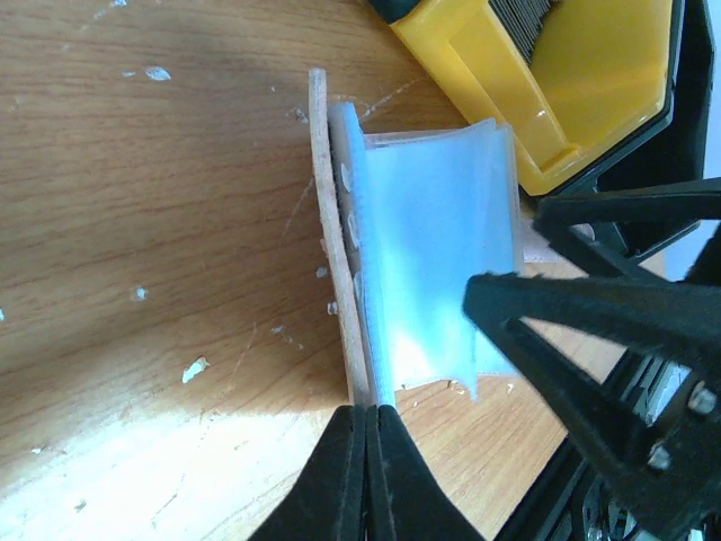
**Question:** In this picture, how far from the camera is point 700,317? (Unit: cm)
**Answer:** 9.1 cm

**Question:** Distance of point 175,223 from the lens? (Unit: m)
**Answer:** 0.124 m

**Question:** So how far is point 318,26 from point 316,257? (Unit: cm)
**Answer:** 8.4 cm

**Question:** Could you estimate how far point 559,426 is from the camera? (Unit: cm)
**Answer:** 32.5 cm

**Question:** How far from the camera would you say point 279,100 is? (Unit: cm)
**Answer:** 14.8 cm

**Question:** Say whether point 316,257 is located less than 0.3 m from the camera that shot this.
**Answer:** yep

